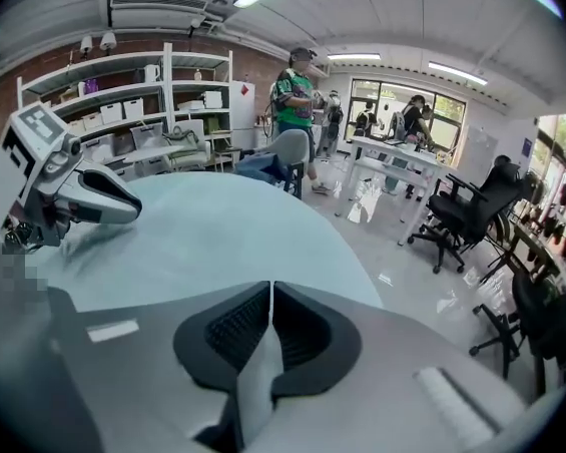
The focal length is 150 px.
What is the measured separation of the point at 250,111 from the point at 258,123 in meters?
0.695

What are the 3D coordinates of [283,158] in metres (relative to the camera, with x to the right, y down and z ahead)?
(0.003, -0.519, 1.092)

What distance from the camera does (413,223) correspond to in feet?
3.734

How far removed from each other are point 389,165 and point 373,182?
4.638ft

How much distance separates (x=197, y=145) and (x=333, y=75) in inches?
207.48

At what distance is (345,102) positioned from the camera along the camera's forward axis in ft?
13.221

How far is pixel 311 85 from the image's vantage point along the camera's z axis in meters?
1.233

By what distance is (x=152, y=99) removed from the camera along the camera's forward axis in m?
1.447

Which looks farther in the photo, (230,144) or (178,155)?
(230,144)

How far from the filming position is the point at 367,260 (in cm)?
118.2

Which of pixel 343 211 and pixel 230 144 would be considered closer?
pixel 343 211

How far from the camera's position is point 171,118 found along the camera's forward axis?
1.463 metres

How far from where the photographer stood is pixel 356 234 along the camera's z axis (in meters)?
1.433

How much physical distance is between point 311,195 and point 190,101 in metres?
2.217

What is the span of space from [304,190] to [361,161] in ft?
2.994

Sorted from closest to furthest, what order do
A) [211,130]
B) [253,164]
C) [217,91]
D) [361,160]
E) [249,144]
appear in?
1. [253,164]
2. [361,160]
3. [217,91]
4. [211,130]
5. [249,144]

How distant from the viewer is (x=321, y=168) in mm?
3057

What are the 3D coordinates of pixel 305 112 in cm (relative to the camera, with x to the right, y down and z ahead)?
(23.8, -114.6, 128.9)

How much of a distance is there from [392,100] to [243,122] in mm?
4650

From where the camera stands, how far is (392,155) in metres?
0.975

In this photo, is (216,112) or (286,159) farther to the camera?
(216,112)

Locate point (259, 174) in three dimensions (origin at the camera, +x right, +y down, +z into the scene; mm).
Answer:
(-136, -305, 856)

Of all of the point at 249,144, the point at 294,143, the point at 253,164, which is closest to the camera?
the point at 253,164
